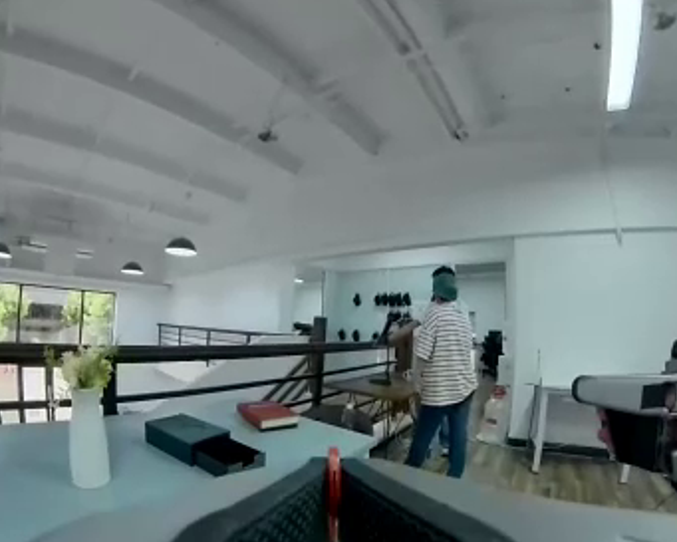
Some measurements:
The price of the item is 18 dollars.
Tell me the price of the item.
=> The item's price is 18 dollars.
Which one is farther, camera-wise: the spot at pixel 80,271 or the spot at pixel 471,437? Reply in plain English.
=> The spot at pixel 80,271 is the more distant one.
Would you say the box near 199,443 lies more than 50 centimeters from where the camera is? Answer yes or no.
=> Yes
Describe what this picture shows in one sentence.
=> A bright room with a white ceiling and dark railings, where a person stands with their back to the camera beyond a pale table holding a vase of flowers, a dark box with an open drawer and a red book.
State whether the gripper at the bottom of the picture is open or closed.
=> The gripper appears to be closed.
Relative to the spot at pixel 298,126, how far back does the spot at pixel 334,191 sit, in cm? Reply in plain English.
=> By about 76 centimeters.
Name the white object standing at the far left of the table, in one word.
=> Vase
